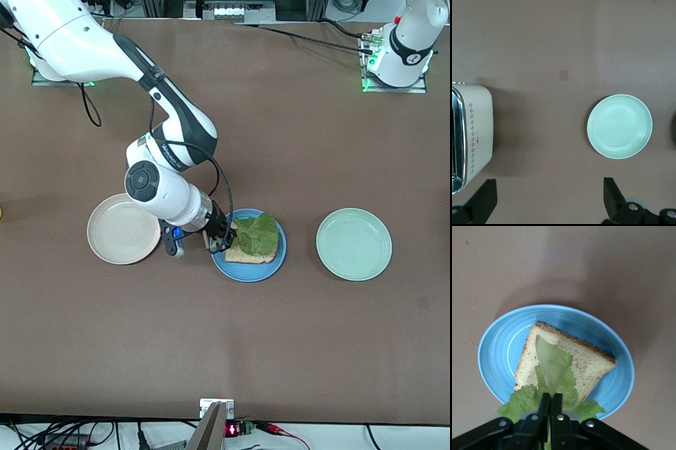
Sideways adjustment for the toaster @ [475, 135], in centimeters? Digits only. Count right as positive.
-19.4
how far do I still have to push forward to be even with the toaster @ [475, 135]
Measure in centimeters. Digits only.
25.4
